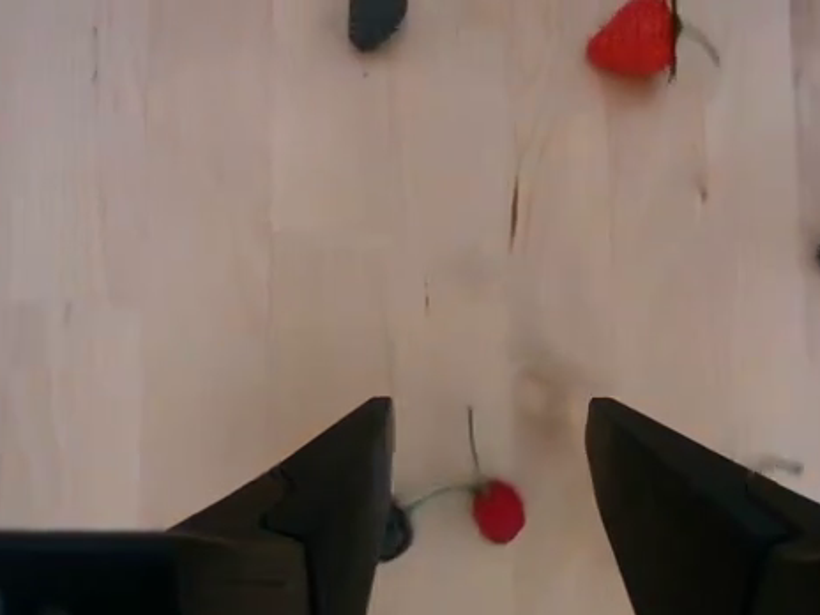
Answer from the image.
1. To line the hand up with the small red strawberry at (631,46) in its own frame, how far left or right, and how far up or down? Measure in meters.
0.073 meters right and 0.083 meters up
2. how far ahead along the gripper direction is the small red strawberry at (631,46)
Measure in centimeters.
16.2 centimeters
